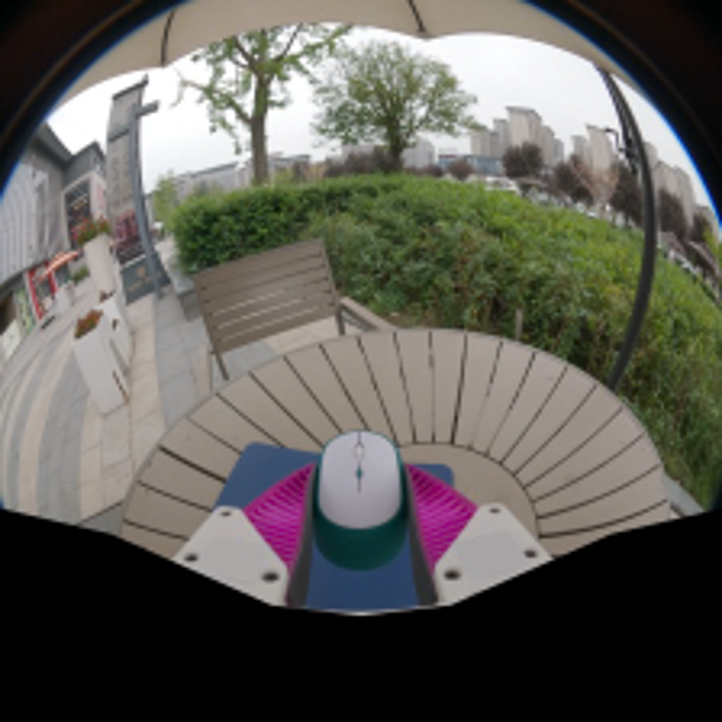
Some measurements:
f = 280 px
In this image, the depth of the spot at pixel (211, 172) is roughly eleven feet.
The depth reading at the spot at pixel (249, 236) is nine feet.
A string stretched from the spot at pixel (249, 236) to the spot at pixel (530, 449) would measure eleven feet.
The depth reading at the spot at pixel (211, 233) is eight feet.
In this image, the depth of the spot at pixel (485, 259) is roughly five feet.
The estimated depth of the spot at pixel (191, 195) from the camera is eleven feet.
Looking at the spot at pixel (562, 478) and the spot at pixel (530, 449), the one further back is the spot at pixel (530, 449).
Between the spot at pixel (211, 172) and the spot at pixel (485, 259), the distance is fifteen feet.
